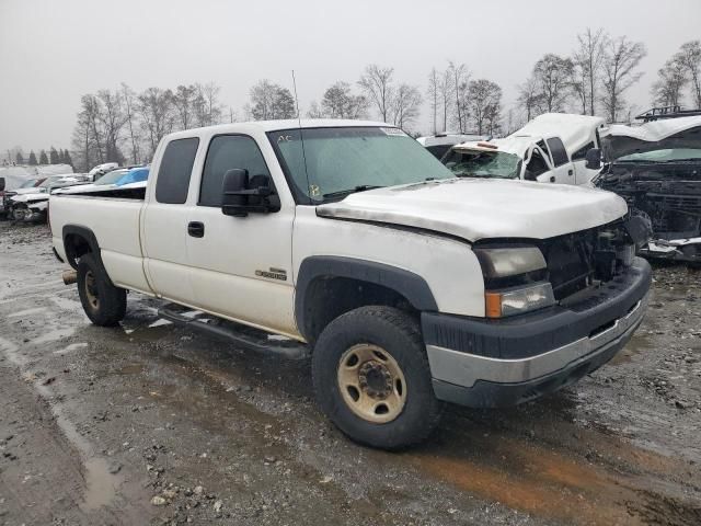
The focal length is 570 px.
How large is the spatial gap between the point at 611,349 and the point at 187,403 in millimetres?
2854

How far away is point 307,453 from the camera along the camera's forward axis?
3.32 meters

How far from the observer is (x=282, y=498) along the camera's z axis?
2.88 meters

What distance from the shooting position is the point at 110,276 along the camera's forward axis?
5.61m

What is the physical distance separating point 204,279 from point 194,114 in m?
68.3

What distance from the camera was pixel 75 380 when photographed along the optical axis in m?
4.68

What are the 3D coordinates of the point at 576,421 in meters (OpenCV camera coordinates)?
(1.43, 1.00, 3.58)

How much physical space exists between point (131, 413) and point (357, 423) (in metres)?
1.72

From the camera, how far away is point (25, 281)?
31.9 ft

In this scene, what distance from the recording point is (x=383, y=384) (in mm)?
3186

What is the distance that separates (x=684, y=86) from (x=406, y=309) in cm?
5851

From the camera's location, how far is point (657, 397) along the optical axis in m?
3.90

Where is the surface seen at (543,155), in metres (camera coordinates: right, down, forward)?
(3.83, -2.13, 11.20)

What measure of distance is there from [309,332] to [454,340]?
3.75ft

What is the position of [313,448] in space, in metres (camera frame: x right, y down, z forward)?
(-0.22, 1.10, 3.36)

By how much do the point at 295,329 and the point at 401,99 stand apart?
54113mm

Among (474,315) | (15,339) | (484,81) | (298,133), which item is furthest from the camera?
(484,81)

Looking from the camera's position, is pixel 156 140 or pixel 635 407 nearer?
pixel 635 407

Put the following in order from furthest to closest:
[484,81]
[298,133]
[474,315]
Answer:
[484,81] → [298,133] → [474,315]

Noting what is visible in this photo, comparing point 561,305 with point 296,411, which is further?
point 296,411

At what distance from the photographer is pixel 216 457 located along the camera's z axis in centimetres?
332

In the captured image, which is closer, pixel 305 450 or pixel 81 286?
pixel 305 450

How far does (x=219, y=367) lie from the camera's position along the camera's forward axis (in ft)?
15.8
